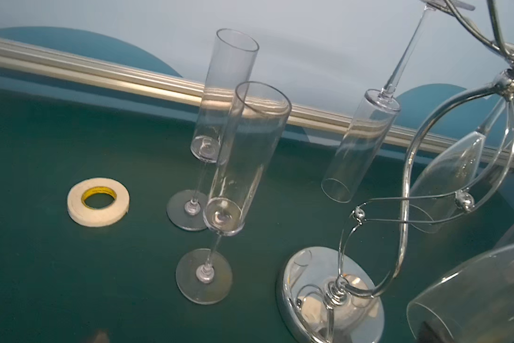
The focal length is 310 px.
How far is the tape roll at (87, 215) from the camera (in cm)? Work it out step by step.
Real size ≈ 6.7 cm
Edges: (98, 177), (98, 226)
Size in pixels = 226 - 177 = 49 px
Depth = focal length * real size / size in pixels = 310 * 6.7 / 49 = 42.4 cm
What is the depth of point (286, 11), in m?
0.526
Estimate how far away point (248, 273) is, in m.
0.407
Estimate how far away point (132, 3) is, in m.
0.481
